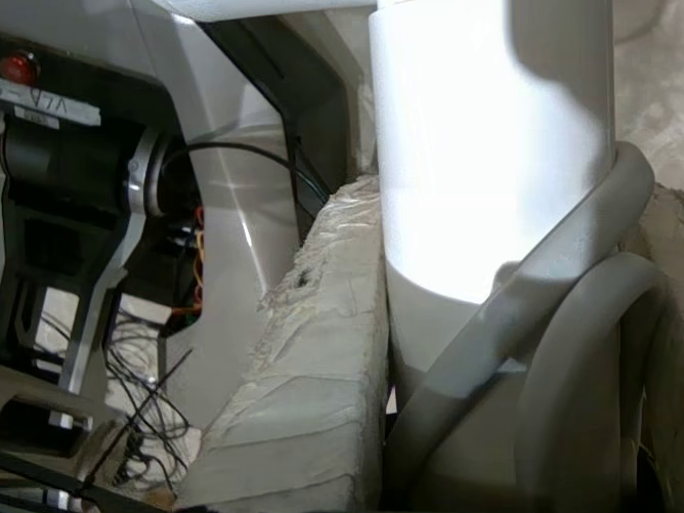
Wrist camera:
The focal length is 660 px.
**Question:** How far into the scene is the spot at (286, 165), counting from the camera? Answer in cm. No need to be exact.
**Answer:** The depth is 59 cm.

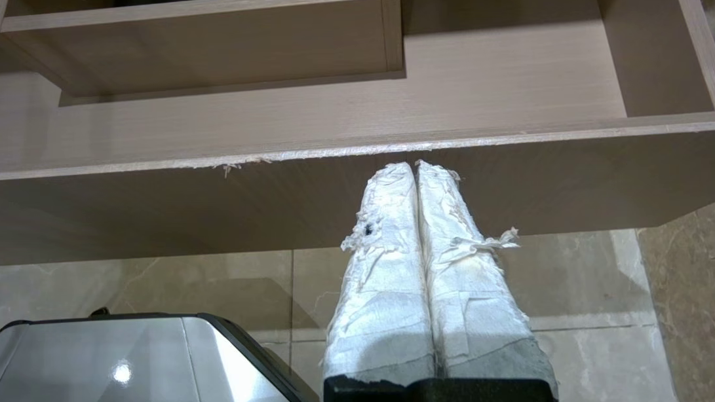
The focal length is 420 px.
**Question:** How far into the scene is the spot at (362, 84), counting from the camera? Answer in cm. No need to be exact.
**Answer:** The depth is 48 cm.

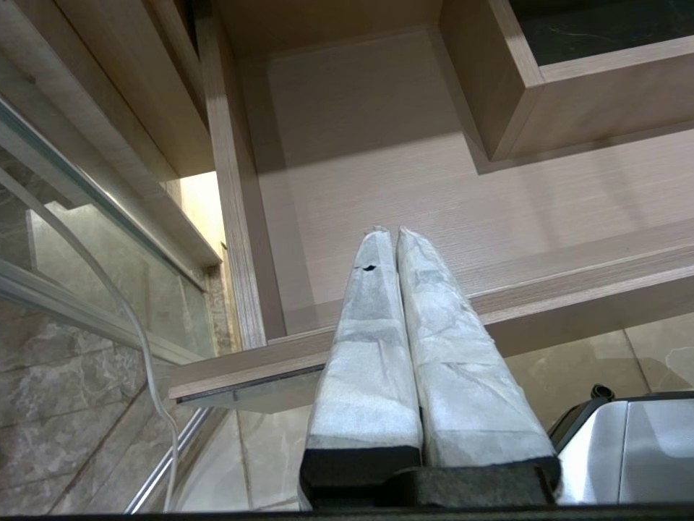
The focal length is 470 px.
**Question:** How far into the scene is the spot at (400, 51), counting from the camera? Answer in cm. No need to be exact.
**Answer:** The depth is 53 cm.

